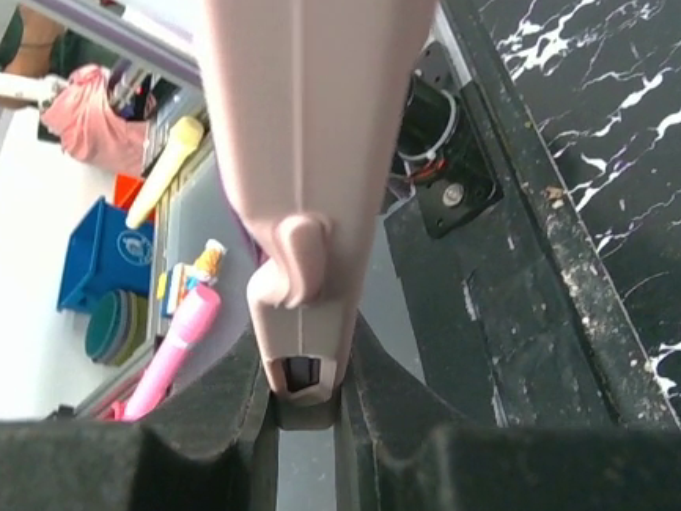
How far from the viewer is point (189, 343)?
2.375 ft

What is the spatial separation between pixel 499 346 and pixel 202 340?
0.43m

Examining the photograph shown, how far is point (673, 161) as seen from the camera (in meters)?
0.37

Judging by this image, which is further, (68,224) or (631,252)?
(68,224)

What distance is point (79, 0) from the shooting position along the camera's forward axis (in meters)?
0.68

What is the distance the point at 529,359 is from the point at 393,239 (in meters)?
0.17

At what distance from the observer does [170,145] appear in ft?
3.16

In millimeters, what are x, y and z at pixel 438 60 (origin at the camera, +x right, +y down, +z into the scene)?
(89, -179, 564)

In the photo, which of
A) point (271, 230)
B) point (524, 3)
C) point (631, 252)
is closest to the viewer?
point (271, 230)

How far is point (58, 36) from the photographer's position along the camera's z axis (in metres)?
1.38

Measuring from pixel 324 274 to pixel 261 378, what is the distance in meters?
0.03

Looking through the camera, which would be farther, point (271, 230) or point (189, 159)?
point (189, 159)

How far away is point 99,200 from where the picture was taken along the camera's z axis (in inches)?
94.19

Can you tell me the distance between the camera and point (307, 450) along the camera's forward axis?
0.54 meters

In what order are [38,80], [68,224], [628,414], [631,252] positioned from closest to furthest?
[628,414]
[631,252]
[38,80]
[68,224]

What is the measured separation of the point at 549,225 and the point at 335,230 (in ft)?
1.25

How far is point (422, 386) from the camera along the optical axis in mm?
94

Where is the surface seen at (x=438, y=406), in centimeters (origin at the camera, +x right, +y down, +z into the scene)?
(1.4, 2.1, 8.7)

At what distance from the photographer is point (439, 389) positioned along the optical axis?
1.463ft

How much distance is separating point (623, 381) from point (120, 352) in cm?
208.5

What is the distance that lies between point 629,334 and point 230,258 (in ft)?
1.65

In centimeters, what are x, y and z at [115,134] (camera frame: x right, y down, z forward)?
(-49.6, -26.7, 133.2)

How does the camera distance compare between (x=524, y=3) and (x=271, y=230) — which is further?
(x=524, y=3)
